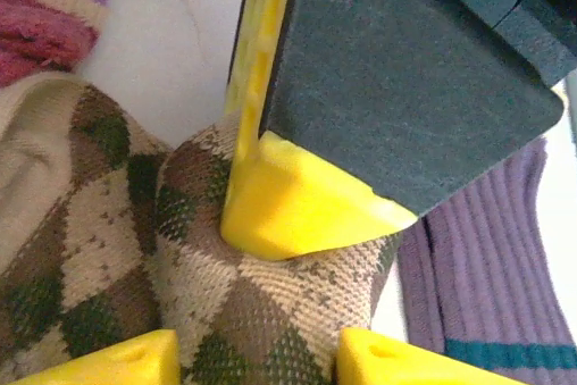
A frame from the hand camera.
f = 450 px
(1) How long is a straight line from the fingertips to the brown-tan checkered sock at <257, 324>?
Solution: 8 millimeters
